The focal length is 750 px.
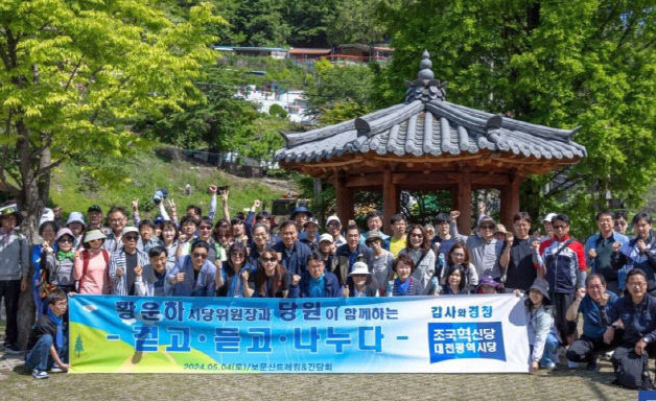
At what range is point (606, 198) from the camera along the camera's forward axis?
19.1 meters

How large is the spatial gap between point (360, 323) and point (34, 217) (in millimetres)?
5406

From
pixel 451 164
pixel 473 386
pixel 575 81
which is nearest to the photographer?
pixel 473 386

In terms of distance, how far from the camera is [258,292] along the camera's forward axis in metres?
9.41

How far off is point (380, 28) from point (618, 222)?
13.3m

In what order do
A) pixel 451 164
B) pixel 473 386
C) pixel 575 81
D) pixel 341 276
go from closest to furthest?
1. pixel 473 386
2. pixel 341 276
3. pixel 451 164
4. pixel 575 81

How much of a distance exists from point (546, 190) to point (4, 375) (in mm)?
15103

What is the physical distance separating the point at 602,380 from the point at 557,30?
1051 centimetres

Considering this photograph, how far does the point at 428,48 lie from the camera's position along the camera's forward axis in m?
18.4

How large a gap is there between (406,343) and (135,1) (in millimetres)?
7262

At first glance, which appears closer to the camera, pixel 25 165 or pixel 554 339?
pixel 554 339

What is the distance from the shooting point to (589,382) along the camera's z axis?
845 centimetres

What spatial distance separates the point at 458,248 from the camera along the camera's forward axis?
948 cm

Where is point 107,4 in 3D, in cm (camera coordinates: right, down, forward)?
(-338, -300, 1159)

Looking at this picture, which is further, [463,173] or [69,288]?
[463,173]

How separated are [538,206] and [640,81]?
376cm

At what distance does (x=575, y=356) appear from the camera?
29.5ft

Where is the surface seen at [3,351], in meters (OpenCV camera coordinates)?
(-4.58, 2.13, 10.73)

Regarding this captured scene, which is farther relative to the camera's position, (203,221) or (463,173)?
(463,173)

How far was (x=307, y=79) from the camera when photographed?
7424 centimetres

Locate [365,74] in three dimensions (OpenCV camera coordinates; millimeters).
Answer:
(3073, -10417, 62108)

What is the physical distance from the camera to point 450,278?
9427 mm

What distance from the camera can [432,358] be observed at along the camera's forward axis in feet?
29.4
